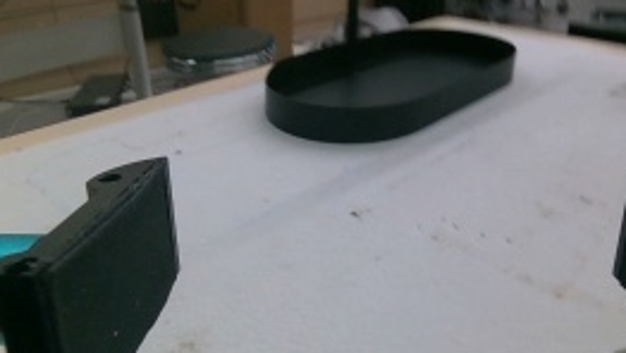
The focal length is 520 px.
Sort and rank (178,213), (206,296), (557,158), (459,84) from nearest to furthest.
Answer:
(206,296) → (178,213) → (557,158) → (459,84)

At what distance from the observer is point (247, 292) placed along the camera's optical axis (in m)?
0.256

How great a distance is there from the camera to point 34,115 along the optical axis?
7.105 ft

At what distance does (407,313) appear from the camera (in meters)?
0.238

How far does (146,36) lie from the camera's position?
2.320 metres

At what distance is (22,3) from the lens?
1.838 metres

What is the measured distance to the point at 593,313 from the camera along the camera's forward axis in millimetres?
233

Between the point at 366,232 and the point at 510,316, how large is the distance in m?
0.091

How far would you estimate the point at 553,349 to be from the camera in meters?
0.216

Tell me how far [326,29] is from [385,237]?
9.682 feet

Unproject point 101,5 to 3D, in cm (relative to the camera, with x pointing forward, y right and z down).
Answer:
(201.0, -80.6, -65.6)

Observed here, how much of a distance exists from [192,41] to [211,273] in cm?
126.1

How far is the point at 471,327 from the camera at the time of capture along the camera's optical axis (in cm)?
22.9

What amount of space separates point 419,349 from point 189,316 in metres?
0.104

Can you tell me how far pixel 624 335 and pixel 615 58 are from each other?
47.3 cm

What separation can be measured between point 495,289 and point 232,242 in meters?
0.141

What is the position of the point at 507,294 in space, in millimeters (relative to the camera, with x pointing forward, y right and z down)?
(247, 94, 57)

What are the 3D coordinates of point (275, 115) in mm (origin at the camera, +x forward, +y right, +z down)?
(421, -29, -49)

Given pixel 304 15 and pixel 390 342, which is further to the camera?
pixel 304 15

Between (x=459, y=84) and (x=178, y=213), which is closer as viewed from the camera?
(x=178, y=213)

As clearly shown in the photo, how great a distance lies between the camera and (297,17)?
2923 mm

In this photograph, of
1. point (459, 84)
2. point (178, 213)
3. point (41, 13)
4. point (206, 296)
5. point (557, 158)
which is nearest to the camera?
point (206, 296)

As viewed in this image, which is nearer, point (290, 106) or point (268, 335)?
point (268, 335)
